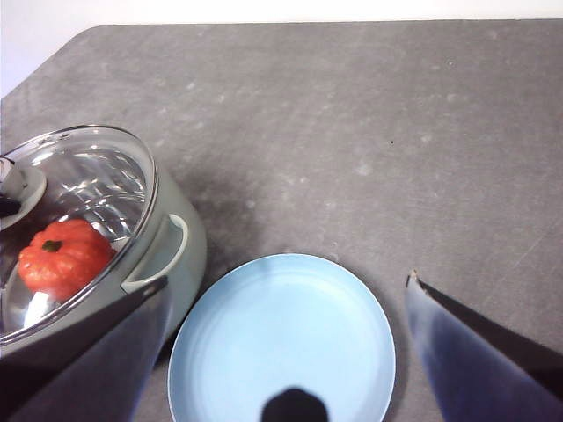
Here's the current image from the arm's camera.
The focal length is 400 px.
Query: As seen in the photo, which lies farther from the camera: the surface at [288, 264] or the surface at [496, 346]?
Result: surface at [288, 264]
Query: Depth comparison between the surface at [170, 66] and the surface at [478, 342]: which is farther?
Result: surface at [170, 66]
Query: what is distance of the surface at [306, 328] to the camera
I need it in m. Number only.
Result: 0.377
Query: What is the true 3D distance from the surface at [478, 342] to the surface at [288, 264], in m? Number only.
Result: 0.317
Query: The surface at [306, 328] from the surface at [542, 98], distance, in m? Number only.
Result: 0.400
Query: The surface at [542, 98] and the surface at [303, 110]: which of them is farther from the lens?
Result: surface at [303, 110]
